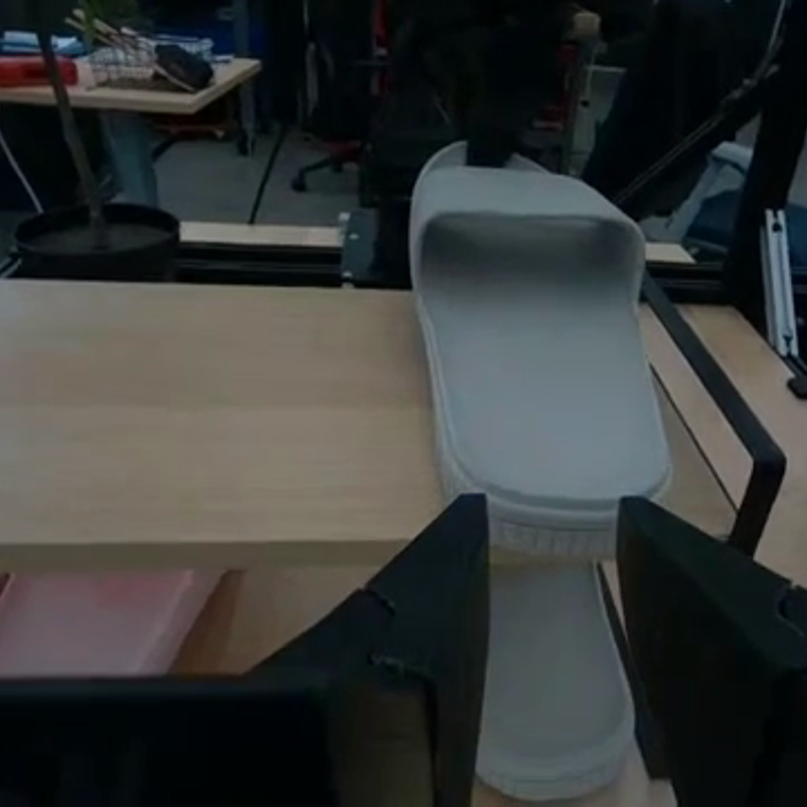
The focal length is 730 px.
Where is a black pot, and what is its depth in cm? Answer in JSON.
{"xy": [59, 249], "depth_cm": 55.4}
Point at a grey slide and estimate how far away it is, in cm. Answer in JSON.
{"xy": [525, 249], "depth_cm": 30.4}
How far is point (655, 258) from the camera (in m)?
0.88
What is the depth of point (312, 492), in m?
0.25
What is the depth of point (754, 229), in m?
0.74
